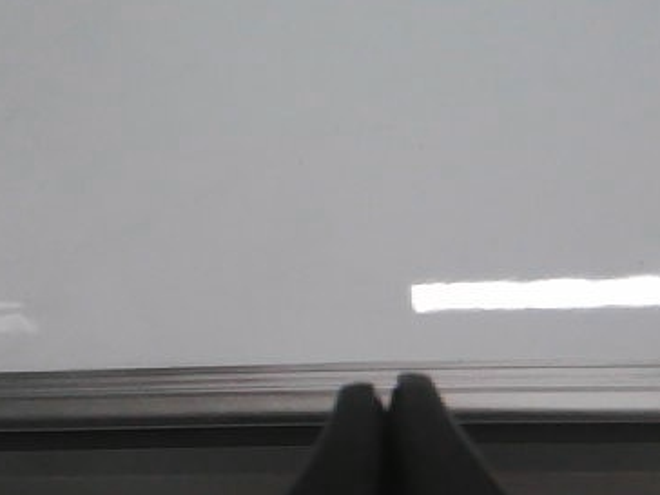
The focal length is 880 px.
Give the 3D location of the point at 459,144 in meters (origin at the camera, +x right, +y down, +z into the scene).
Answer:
(0.047, -0.038, 0.320)

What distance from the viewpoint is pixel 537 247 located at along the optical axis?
1.020 ft

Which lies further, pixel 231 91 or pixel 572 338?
pixel 231 91

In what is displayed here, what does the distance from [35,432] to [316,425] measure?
0.351ft

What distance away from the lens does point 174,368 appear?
33.1cm

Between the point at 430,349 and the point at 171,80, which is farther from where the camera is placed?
the point at 171,80

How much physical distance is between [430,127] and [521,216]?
0.153 ft

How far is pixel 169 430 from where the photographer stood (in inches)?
13.09

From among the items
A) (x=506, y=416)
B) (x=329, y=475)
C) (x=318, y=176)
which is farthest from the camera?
(x=318, y=176)

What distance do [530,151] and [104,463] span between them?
20.2 cm

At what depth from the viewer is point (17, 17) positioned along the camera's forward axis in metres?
0.360

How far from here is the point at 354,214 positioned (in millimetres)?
325

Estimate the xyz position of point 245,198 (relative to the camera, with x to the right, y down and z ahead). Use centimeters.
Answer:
(-3.1, -1.8, 33.3)

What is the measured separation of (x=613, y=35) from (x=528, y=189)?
0.064 m

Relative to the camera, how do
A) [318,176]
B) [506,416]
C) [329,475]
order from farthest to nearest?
[318,176]
[506,416]
[329,475]

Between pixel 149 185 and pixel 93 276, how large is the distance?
4.0cm

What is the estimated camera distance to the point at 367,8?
332mm

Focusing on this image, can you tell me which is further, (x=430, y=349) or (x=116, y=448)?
(x=116, y=448)

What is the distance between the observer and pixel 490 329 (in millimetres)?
311

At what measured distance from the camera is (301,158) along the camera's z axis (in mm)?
331

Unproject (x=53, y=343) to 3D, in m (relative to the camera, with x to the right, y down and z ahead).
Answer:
(-0.102, 0.035, 0.342)

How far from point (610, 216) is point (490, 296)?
5.1 cm

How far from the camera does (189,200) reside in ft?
1.108
